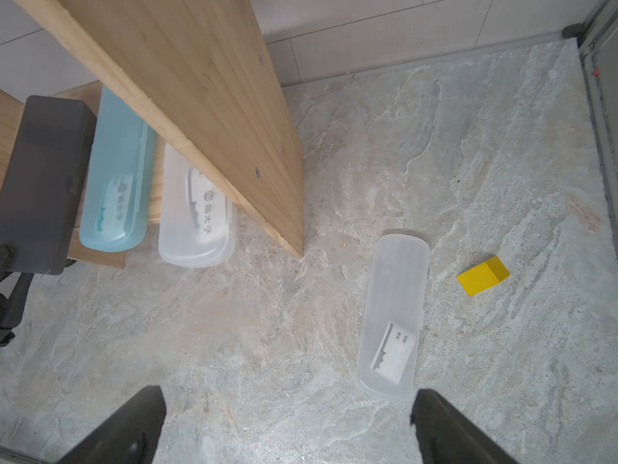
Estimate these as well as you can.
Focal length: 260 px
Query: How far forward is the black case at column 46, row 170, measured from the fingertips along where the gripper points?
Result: 247 millimetres.
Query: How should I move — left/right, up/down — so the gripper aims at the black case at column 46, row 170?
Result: Left 281 millimetres, then up 28 millimetres.
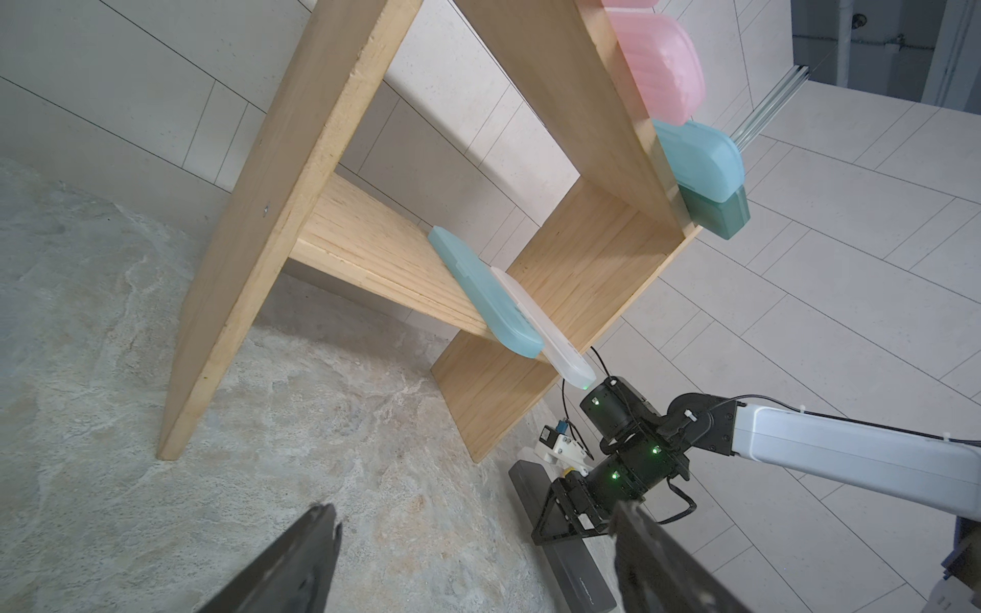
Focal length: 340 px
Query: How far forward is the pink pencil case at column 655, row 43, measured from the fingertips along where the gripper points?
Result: 193 millimetres.
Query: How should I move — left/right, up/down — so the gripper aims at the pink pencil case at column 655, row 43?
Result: Right 108 millimetres, then up 135 millimetres.
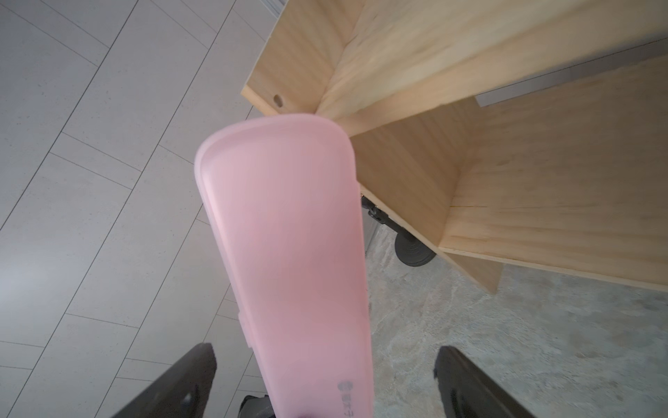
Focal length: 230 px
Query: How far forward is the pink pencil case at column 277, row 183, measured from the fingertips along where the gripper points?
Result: 48 millimetres.
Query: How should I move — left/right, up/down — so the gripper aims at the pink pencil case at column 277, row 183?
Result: Left 24 millimetres, then up 52 millimetres.
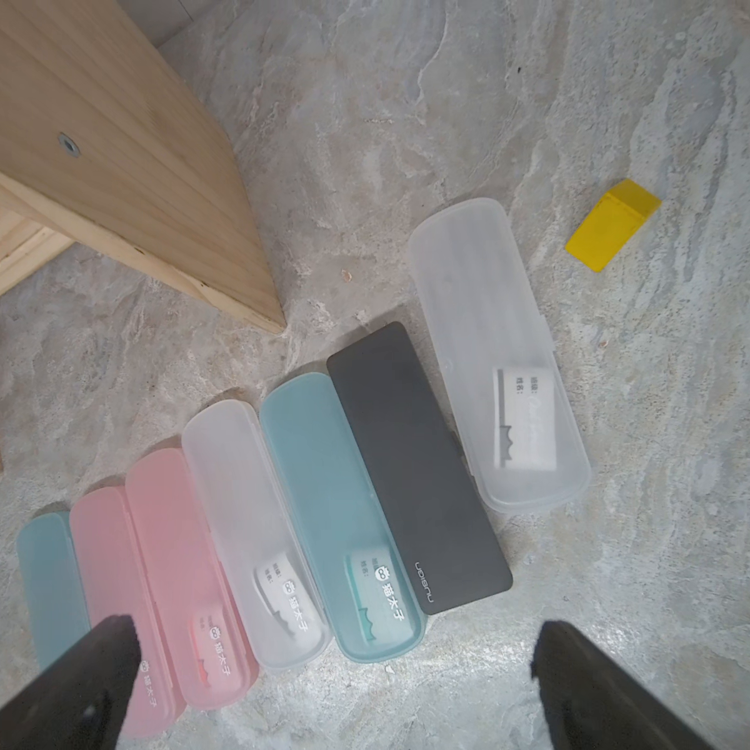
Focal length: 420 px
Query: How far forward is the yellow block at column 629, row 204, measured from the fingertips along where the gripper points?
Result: 237 millimetres.
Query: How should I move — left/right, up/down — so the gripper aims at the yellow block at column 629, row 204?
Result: Right 191 millimetres, then up 71 millimetres.
